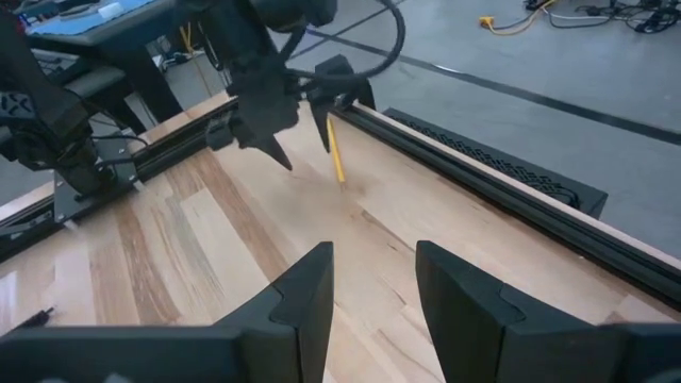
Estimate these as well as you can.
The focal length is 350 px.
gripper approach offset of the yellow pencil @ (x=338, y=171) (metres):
0.34
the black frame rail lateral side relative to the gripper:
right
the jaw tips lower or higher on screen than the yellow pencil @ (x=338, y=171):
lower
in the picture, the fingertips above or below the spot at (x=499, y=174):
below
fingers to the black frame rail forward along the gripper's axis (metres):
0.13
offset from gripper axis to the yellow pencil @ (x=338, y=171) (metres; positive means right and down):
[-0.01, 0.08]
